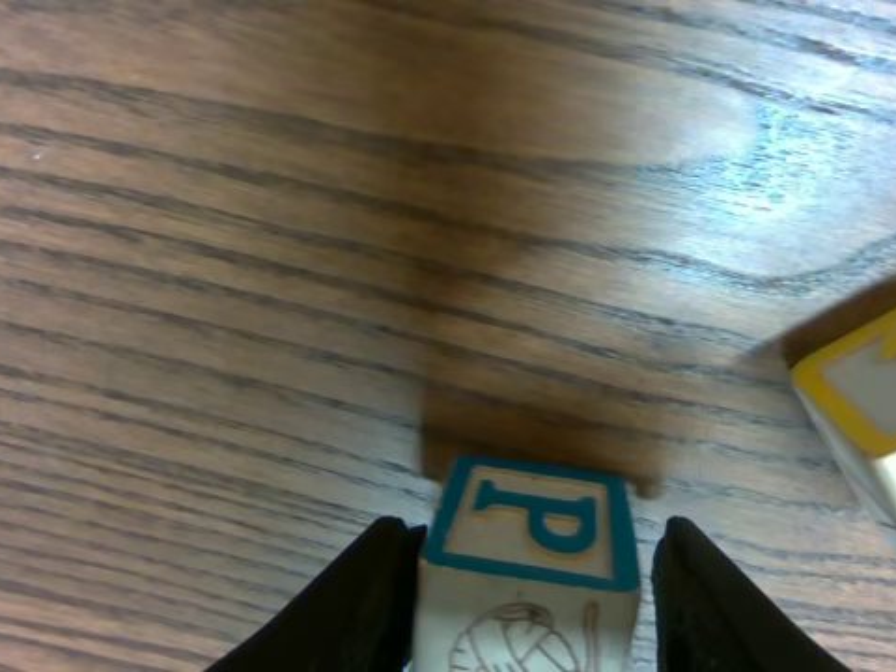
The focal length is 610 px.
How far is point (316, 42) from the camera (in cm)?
8.7
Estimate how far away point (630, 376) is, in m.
0.098
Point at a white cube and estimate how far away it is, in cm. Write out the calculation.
Pixel: (527, 570)
Edges: (420, 565), (637, 565)
Size in the image = 637 - 420 = 217 px
Real size ≈ 2.9 cm
Depth = focal length × real size / size in the image = 610 × 2.9 / 217 = 8.2 cm
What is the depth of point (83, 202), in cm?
9.7
